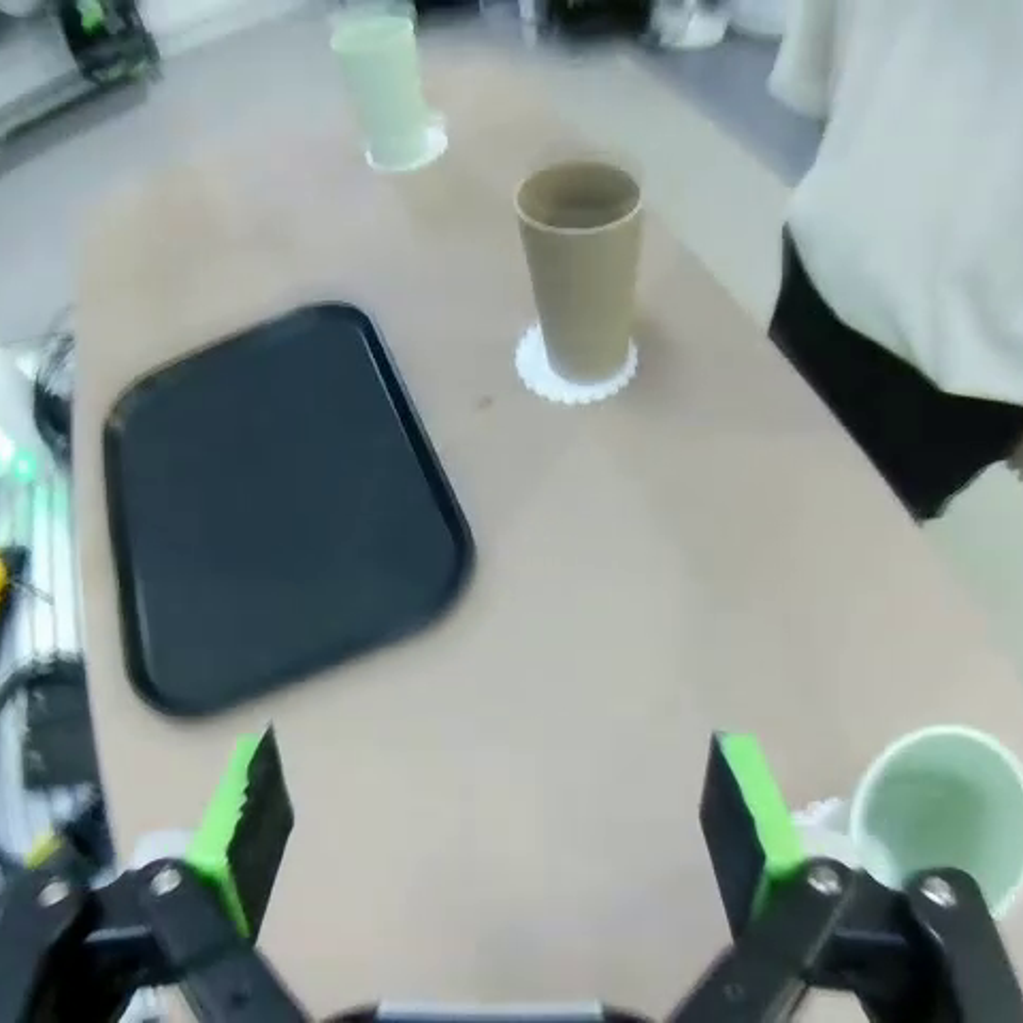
Is the brown cup at x=582, y=203's width under 10 centimeters?
yes
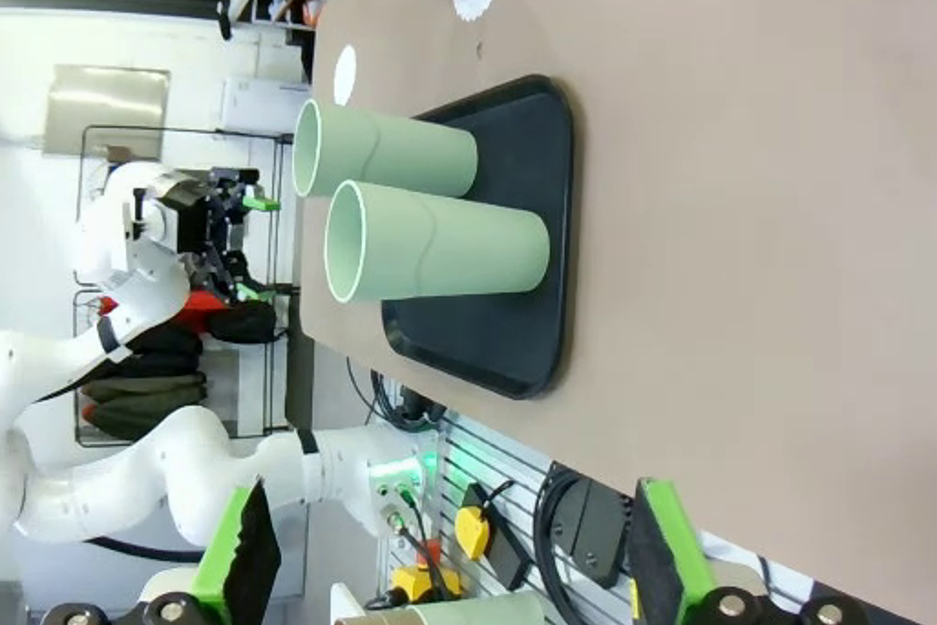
Is the green cup at x=399, y=243's width under 5 centimeters?
no
